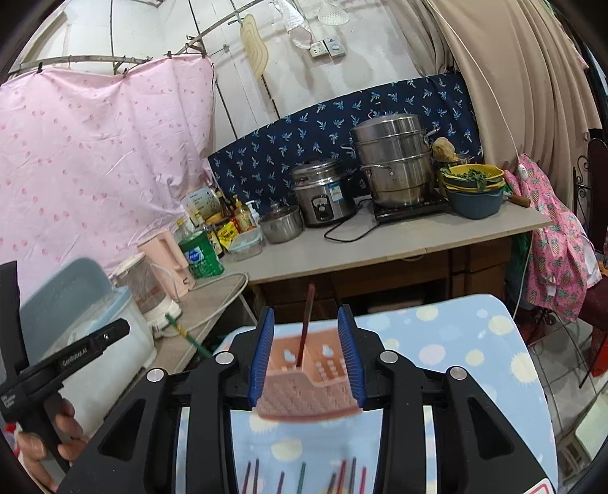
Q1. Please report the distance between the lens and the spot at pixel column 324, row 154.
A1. 42.6 inches

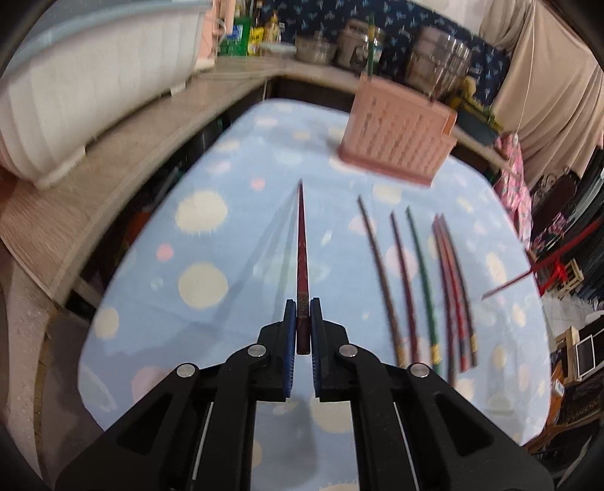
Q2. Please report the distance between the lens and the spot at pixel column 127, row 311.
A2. 6.4 inches

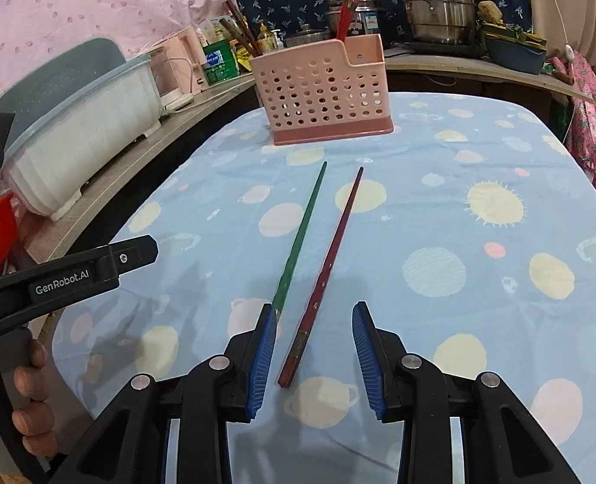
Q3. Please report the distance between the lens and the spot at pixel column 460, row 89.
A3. 24.7 inches

